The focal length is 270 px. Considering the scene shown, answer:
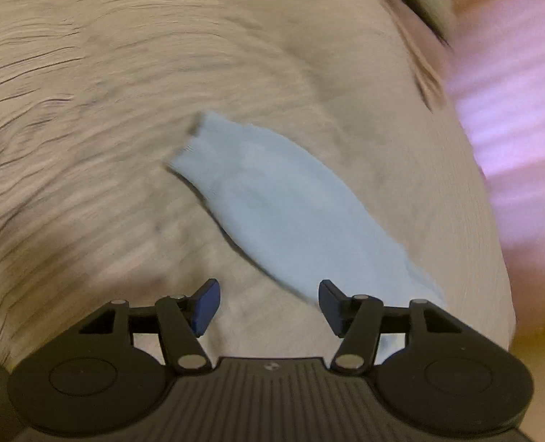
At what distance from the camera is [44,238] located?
13.9 cm

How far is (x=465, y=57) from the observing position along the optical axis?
933 millimetres

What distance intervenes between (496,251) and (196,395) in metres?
1.282

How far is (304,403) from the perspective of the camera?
0.155ft

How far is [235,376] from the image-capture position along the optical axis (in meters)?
0.056

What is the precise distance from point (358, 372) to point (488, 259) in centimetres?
105.7

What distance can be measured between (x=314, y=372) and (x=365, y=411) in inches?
0.68

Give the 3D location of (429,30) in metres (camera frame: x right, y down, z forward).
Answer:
(0.436, -0.533, 0.510)

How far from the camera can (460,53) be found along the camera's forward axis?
939mm

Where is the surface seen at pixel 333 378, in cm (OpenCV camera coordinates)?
(1.5, 3.7, 5.5)

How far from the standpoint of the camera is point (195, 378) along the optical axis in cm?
5.4

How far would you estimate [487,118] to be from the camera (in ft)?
3.425

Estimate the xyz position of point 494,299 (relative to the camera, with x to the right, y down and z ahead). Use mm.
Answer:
(916, 322, 788)

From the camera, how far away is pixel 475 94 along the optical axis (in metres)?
1.018

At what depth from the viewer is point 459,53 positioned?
0.943m

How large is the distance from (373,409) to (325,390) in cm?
1.2
